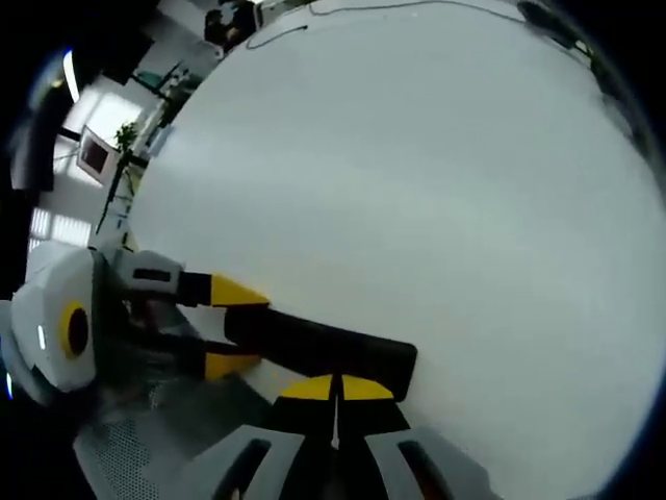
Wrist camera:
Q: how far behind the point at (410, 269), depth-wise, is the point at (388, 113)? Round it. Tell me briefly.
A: The point at (388, 113) is farther from the camera than the point at (410, 269) by 0.02 metres.
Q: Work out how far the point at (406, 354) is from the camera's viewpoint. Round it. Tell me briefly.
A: The point at (406, 354) has a depth from the camera of 0.11 metres.
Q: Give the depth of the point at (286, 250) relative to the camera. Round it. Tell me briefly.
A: The point at (286, 250) sits 0.17 metres from the camera.
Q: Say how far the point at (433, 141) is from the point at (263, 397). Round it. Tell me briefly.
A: The distance separating the point at (433, 141) and the point at (263, 397) is roughly 0.25 metres.
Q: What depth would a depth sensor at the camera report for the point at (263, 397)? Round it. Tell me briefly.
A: In this image, the depth of the point at (263, 397) is roughly 0.16 metres.
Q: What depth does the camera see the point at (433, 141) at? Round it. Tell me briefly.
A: Along the camera's viewing axis, the point at (433, 141) is 0.13 metres out.
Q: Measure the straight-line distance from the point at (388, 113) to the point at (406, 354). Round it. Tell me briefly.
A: The real-world distance between the point at (388, 113) and the point at (406, 354) is approximately 0.19 metres.
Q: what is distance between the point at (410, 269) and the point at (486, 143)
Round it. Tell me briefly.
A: The point at (486, 143) lies at a distance from the point at (410, 269) of about 0.12 metres.
